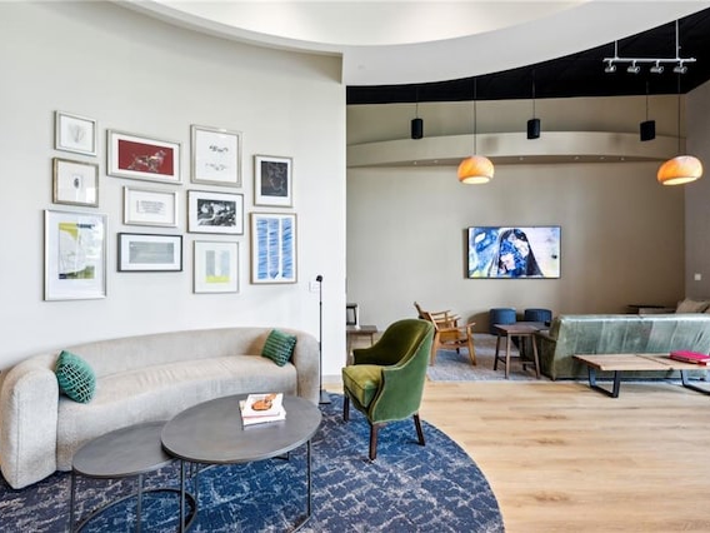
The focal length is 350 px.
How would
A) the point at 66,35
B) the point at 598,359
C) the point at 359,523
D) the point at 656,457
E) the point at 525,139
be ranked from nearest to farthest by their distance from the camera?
the point at 359,523 < the point at 656,457 < the point at 66,35 < the point at 598,359 < the point at 525,139

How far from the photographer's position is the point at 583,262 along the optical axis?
7080mm

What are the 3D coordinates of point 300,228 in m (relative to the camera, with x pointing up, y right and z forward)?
(0.45, -0.64, 4.18)

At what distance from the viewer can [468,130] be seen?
23.2 ft

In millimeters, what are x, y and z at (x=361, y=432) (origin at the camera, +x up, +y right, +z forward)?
(-1403, 59, 2992)

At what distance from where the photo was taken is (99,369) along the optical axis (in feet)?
9.92

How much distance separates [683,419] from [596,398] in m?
0.67

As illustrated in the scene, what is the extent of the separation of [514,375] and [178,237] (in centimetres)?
428

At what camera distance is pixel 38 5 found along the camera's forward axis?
3010 mm

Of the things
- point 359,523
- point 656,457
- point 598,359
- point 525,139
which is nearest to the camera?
point 359,523

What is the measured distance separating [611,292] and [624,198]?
189 centimetres

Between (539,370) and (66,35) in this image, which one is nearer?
(66,35)

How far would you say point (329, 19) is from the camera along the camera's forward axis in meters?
3.53

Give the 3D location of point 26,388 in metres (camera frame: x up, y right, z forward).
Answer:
(-0.76, -2.06, 2.22)

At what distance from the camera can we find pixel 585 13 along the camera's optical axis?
120 inches

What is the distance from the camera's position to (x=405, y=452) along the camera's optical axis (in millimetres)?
2675

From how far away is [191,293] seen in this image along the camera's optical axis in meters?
3.72

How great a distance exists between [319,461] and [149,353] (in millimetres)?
1922

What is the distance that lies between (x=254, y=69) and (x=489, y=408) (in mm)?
4404

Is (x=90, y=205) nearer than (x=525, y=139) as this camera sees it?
Yes

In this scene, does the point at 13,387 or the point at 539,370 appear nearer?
the point at 13,387

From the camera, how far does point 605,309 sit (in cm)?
704

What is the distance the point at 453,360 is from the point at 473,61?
12.9 ft
